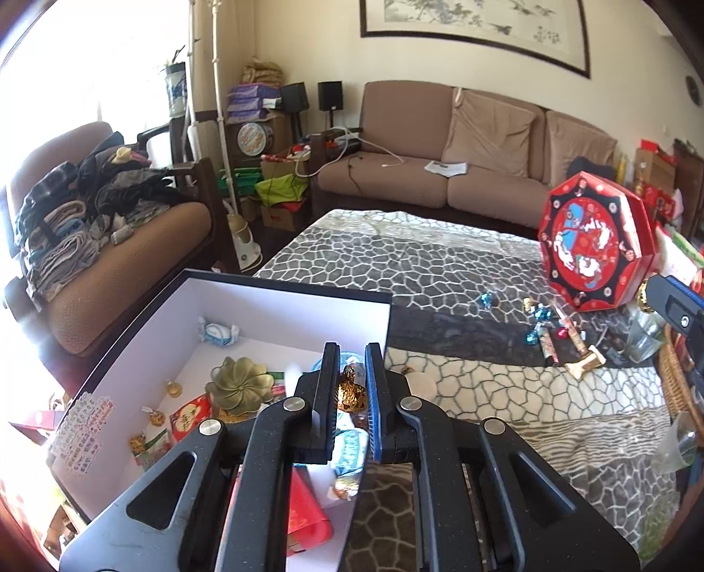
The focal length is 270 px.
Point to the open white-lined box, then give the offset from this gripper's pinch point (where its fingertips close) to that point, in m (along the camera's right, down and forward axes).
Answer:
(282, 308), offset (-0.083, -0.004, 0.196)

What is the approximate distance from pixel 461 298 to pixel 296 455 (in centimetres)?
44.1

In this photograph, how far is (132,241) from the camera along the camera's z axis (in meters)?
0.63

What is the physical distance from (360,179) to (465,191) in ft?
1.55

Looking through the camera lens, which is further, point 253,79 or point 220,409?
point 253,79

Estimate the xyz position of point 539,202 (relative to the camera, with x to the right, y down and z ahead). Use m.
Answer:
(0.862, -0.370, 0.979)

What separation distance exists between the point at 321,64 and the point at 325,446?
217.7 centimetres

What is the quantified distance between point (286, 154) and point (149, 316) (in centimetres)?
157.8

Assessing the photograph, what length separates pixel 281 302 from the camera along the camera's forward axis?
0.32 metres

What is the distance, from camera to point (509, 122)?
3.845 feet

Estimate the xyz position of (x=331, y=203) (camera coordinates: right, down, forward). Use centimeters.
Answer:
(-9.1, -39.4, 129.5)

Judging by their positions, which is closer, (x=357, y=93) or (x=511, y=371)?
(x=511, y=371)

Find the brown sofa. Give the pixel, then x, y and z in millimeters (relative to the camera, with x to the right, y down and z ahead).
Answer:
(423, 176), at (328, -480, 1127)

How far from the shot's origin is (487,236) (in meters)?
0.64

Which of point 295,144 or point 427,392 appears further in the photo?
point 295,144

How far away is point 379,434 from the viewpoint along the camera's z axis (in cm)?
7.0

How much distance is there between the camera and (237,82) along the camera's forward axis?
58.74 inches

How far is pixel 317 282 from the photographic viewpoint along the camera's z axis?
49.6 cm

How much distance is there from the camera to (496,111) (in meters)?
1.17
